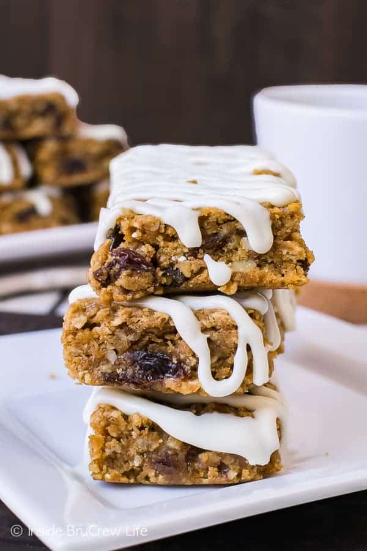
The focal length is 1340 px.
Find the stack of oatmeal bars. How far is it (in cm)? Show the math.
Position in the image: (187, 316)
Opposite edges: (165, 482), (211, 147)
Size in pixels = √((211 − 165)² + (482 − 147)²) = 338 px
Real size ≈ 8.5 cm
Distance = focal length × real size / size in pixels = 1340 × 8.5 / 338 = 33.7 cm
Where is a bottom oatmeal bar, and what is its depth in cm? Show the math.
Position in the image: (167, 446)
Opposite edges: (90, 439), (279, 439)
Size in pixels = 279 − 90 = 189 px
Real size ≈ 4.8 cm
Distance = focal length × real size / size in pixels = 1340 × 4.8 / 189 = 34.0 cm
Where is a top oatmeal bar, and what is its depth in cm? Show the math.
Position in the image: (199, 223)
Opposite edges: (98, 231), (301, 216)
Size in pixels = √((301 − 98)² + (231 − 216)²) = 204 px
Real size ≈ 5.0 cm
Distance = focal length × real size / size in pixels = 1340 × 5.0 / 204 = 32.8 cm
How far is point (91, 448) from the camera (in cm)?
34.0
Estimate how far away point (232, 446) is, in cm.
34.1
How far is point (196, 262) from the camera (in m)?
0.330
